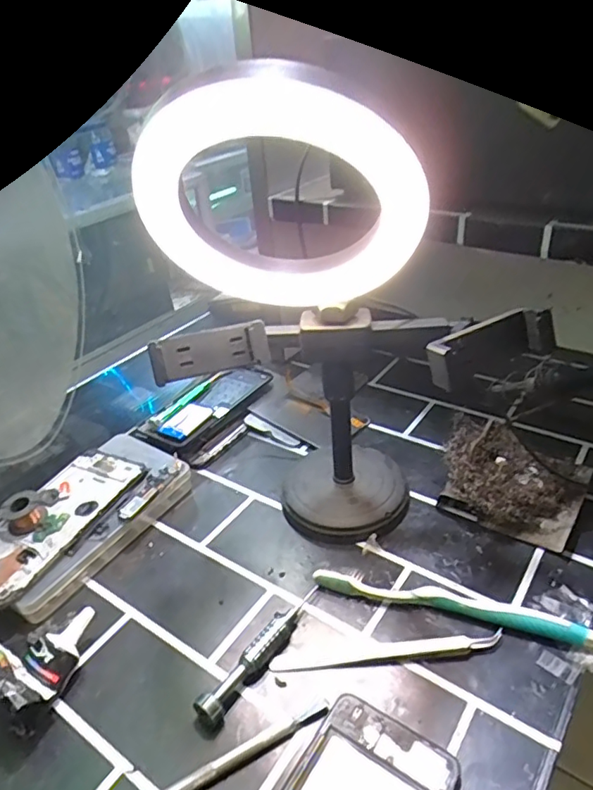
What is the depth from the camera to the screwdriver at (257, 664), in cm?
36.2
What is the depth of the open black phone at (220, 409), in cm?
59.1
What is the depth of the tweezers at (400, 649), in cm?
35.4
